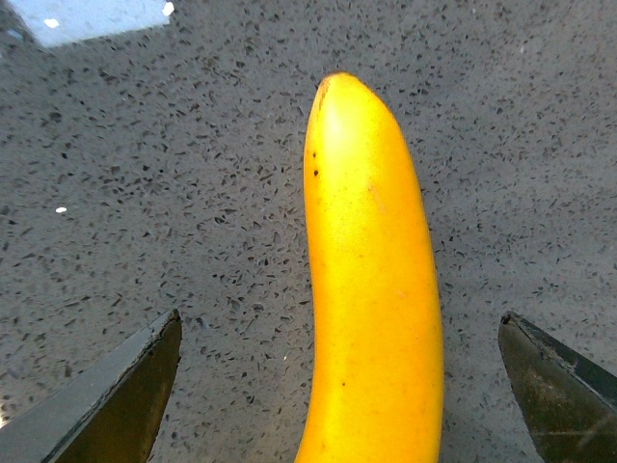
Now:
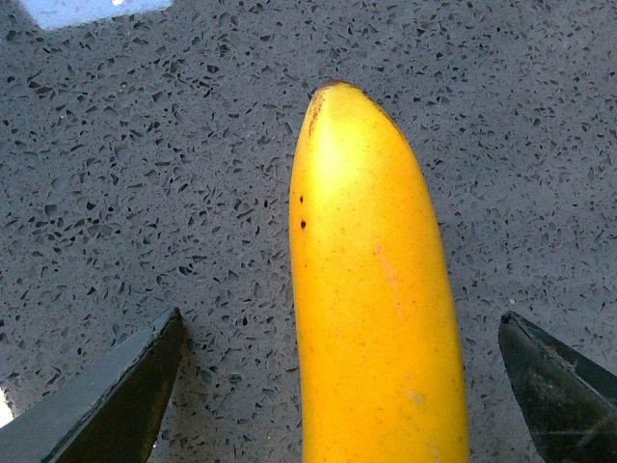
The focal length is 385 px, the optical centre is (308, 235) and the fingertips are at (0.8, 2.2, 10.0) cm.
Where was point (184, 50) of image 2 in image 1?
[218, 49]
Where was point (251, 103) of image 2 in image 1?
[270, 91]
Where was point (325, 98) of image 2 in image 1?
[330, 83]
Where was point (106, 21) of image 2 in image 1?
[158, 27]
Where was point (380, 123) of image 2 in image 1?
[372, 101]
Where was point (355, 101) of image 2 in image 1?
[353, 85]
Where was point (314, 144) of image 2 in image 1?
[323, 114]
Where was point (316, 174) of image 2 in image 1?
[324, 136]
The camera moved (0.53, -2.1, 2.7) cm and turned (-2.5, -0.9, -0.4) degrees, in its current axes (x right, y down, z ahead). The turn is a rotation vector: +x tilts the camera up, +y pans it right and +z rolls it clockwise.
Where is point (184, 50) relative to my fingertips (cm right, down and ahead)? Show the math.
Match in image 1: (218, 49)
Lens distortion: small
Corrected for the turn = (218, 49) rotated by (2.5, 0.9, 0.4) degrees = (224, 28)
Parallax in x = 224 - 184 = 40 px
Pixels from centre = 224 - 308 = -84 px
Depth = (focal length * move right - pixels from centre * move ahead) / parallax = (385 * 0.53 - (-84) * 2.7) / 40 = (204.05 - (-226.8)) / 40 = 430.85 / 40 = 10.8 cm
Right of the camera = (x - centre x) * depth / focal length = (184 - 308) * 10.8 / 385 = -3.5 cm
Down from the camera = (y - centre y) * depth / focal length = (50 - 235) * 10.8 / 385 = -5.2 cm
From the fingertips = (right, down, depth) - fingertips = (-3.5, -5.2, 10.8) - (0.8, 2.2, 10.0) = (-4.3, -7.4, 0.8) cm
Would closing now pinch that exact spot? no
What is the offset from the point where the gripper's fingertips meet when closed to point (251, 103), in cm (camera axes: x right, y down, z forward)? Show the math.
Match in image 1: (270, 91)
Lens distortion: small
Corrected for the turn = (270, 91) rotated by (2.5, 0.9, 0.4) degrees = (277, 71)
Parallax in y = 71 - 103 = -32 px
Pixels from centre = 71 - 235 = -164 px
Depth = (focal length * move down - pixels from centre * move ahead) / parallax = (385 * (-2.1) - (-164) * 2.7) / (-32) = (-808.5 - (-442.8)) / (-32) = -365.7 / (-32) = 11.4 cm
Right of the camera = (x - centre x) * depth / focal length = (251 - 308) * 11.4 / 385 = -1.7 cm
Down from the camera = (y - centre y) * depth / focal length = (103 - 235) * 11.4 / 385 = -3.9 cm
From the fingertips = (right, down, depth) - fingertips = (-1.7, -3.9, 11.4) - (0.8, 2.2, 10.0) = (-2.5, -6.1, 1.4) cm
Would closing now pinch that exact spot? no
